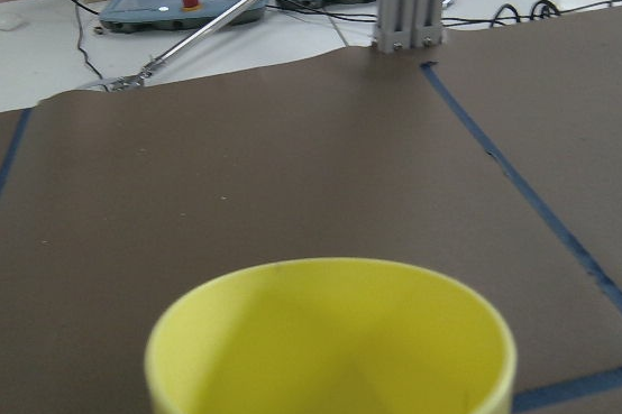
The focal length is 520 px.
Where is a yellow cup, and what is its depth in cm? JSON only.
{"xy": [327, 349], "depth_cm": 12.4}
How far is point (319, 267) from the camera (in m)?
0.124
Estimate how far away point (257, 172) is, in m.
0.419
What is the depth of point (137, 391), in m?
0.282
